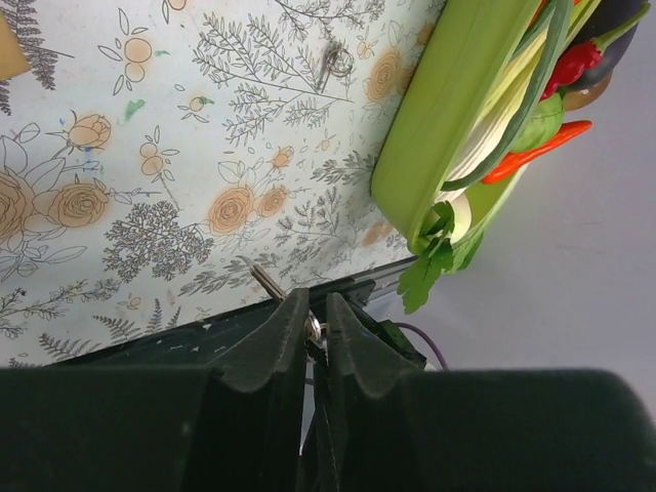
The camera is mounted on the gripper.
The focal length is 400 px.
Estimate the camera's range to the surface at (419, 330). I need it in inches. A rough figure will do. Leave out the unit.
30
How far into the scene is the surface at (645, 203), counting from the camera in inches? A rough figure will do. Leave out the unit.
22
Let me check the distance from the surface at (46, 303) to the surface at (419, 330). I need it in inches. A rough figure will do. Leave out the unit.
26
